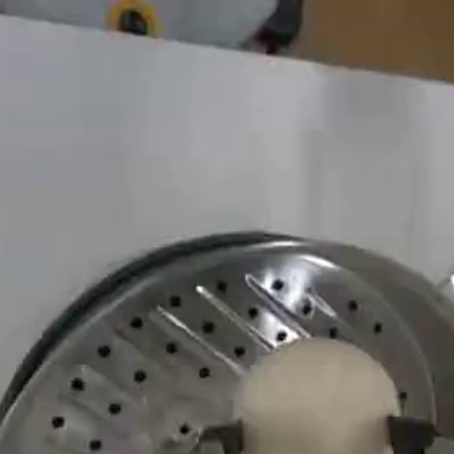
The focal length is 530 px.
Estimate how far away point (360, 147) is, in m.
0.49
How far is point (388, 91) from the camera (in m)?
0.50
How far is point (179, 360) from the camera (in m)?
0.31
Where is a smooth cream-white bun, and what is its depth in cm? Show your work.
Pixel: (316, 409)
Edge pixels: (235, 410), (401, 410)
Apparent span = 401 - 235 = 166 px
Actual span ≈ 6.5 cm
Depth = focal length × actual span / apparent span = 530 × 6.5 / 166 = 20.8 cm
